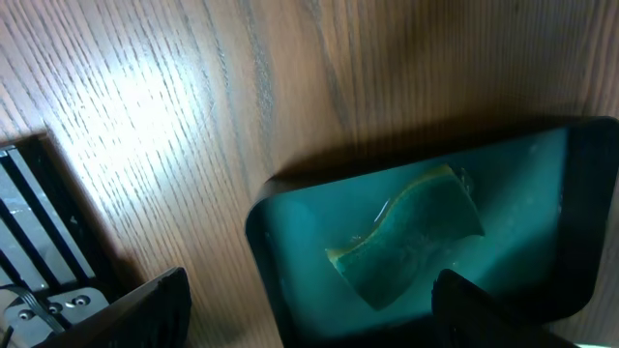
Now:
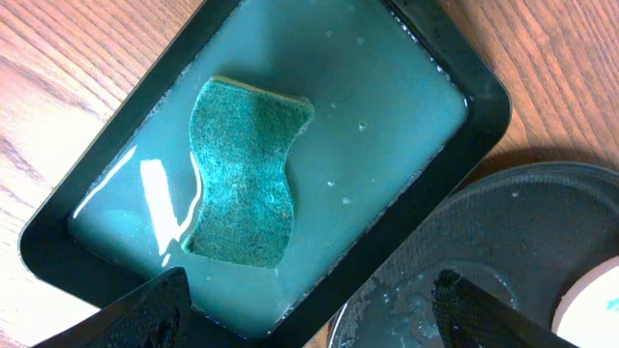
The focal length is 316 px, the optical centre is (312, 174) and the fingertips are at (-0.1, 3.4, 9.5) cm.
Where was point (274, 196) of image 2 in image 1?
[417, 265]
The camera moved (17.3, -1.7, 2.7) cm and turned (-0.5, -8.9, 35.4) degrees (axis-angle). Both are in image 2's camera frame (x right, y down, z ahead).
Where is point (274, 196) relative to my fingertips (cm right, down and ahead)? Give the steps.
Same point in image 1: (417, 265)
Lens distortion: small
Corrected for the turn = (417, 265) rotated by (0.5, 8.9, -35.4) degrees = (508, 170)
Parallax in x = 508 - 274 = 234 px
Pixels from centre = 508 - 312 = 196 px
Depth = (focal length · move right - pixels from centre · move ahead) / parallax = (316 · 17.3 - 196 · 2.7) / 234 = (5466.8 - 529.2) / 234 = 4937.6 / 234 = 21.1 cm
Right of the camera = (x - centre x) · depth / focal length = (274 - 312) · 21.1 / 316 = -2.5 cm
Down from the camera = (y - centre y) · depth / focal length = (196 - 174) · 21.1 / 316 = 1.5 cm
Offset = (right, down, depth) - fingertips = (-2.5, 1.5, 21.1) - (-0.1, 3.4, 9.5) = (-2.4, -1.9, 11.6) cm
Would closing now pinch that exact spot? no
